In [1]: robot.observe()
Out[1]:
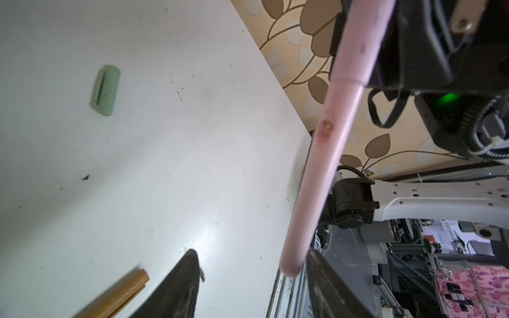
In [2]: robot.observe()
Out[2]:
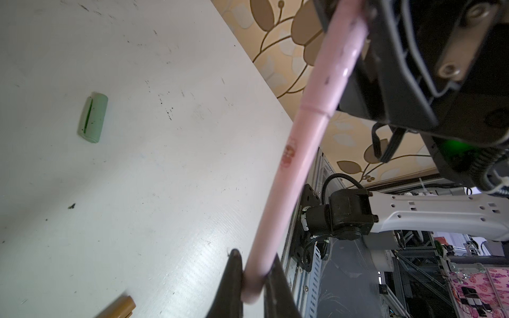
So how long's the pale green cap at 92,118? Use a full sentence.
Judging from the image, the pale green cap at 92,118 is about 5.8 cm long.

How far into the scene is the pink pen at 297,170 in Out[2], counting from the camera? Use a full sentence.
The photo places the pink pen at 297,170 in Out[2] at a depth of 6.4 cm.

